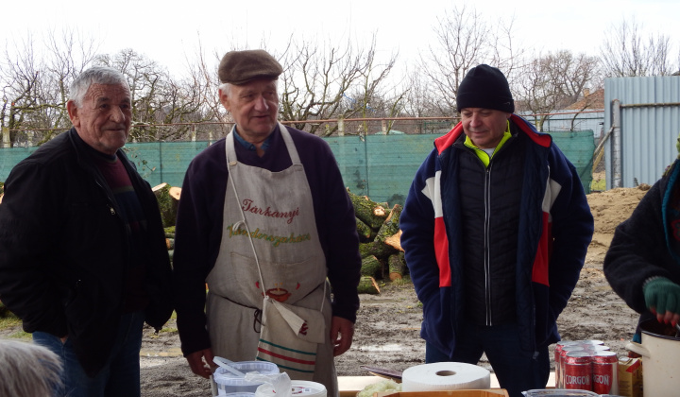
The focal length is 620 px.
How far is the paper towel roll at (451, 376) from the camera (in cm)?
165.9
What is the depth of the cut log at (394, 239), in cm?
851.2
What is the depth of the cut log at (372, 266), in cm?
842.2
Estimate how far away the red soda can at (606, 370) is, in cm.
176.8
